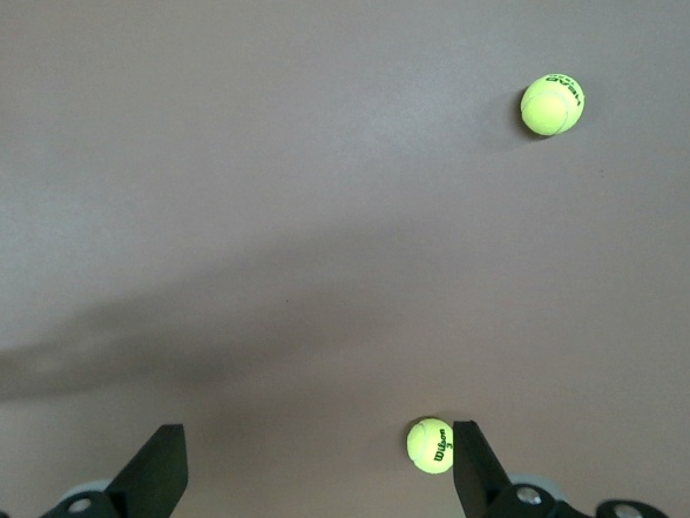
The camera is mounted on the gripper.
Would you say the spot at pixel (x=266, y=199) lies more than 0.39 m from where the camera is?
yes
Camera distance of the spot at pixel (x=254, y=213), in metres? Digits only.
0.586
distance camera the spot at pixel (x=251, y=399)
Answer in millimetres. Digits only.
638
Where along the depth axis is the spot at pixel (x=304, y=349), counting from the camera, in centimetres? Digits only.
62.0
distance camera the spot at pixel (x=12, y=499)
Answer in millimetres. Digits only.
679
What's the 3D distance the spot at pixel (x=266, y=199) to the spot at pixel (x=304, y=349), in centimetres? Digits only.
20.8
